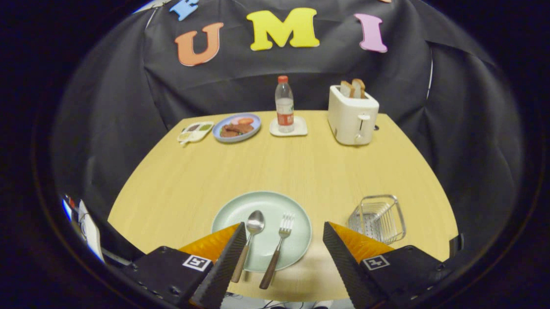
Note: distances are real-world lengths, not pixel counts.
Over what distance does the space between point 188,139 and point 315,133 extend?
1.703ft

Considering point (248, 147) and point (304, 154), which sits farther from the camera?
point (248, 147)

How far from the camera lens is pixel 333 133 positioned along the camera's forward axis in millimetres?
527

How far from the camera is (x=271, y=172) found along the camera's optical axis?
16.63 inches

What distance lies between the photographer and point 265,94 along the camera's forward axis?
30.66 inches

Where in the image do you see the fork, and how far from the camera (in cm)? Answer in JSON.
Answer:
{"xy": [278, 250], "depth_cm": 24.0}

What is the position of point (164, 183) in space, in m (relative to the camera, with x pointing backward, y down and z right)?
(-0.425, 0.110, -0.372)

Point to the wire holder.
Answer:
(377,218)

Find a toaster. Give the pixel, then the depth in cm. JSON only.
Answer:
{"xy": [353, 115], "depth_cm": 39.7}

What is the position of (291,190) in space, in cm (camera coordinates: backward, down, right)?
(-36.7, 9.7, 3.8)

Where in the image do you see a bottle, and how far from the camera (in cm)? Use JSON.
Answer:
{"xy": [285, 103], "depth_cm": 49.3}

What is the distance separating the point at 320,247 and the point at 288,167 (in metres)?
0.25

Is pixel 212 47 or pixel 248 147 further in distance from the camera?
pixel 212 47

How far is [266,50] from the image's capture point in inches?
24.31

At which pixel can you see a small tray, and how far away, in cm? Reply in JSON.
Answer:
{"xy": [194, 132], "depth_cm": 63.6}

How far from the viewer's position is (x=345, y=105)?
0.39m

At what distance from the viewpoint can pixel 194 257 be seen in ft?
0.22

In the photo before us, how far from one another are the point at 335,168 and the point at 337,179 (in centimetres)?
4.1

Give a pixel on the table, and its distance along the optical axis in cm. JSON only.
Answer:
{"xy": [311, 167], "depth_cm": 42.0}

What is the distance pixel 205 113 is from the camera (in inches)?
34.56

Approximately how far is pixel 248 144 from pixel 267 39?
61.5cm

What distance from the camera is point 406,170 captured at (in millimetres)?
350

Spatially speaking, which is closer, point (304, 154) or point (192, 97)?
point (304, 154)
